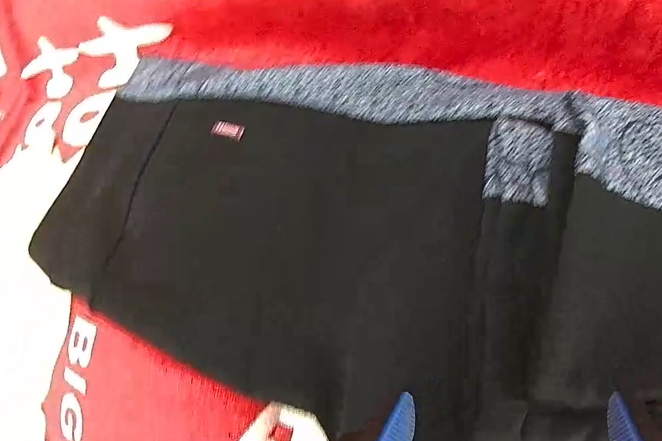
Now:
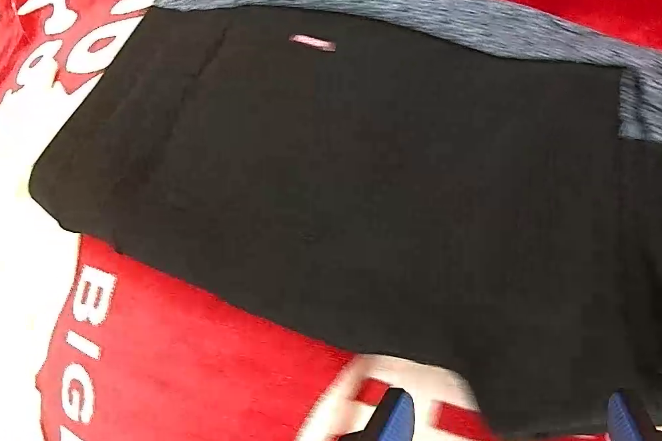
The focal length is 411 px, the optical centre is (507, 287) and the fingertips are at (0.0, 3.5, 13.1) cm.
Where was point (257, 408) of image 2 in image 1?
out of view
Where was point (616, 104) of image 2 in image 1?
[484, 161]
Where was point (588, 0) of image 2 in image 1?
[486, 47]
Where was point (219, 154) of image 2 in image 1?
[162, 233]
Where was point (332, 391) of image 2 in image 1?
[250, 431]
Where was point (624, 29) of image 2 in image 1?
[527, 71]
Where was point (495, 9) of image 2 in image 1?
[383, 76]
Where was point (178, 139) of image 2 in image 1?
[135, 216]
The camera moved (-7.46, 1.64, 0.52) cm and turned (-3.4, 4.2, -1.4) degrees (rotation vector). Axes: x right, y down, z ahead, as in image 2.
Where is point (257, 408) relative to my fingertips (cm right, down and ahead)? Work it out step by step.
Match in image 1: out of view, so can't triangulate
Depth ≈ 15.2 cm
Right of the camera ≈ -11.0 cm
Down from the camera ≈ 5.4 cm
Offset = (right, down, depth) − fingertips = (-11.0, 5.4, 15.2) − (0.0, 3.5, 13.1) = (-11.0, 1.9, 2.1) cm
Between the fingers? no
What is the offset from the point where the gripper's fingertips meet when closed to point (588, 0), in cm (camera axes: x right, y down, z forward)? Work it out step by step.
Match in image 1: (486, 47)
Lens distortion: too large to triangulate
Depth ≈ 20.3 cm
Right of the camera ≈ 5.0 cm
Down from the camera ≈ -17.6 cm
Offset = (right, down, depth) − fingertips = (5.0, -17.6, 20.3) − (0.0, 3.5, 13.1) = (5.0, -21.1, 7.2) cm
Between the fingers? no
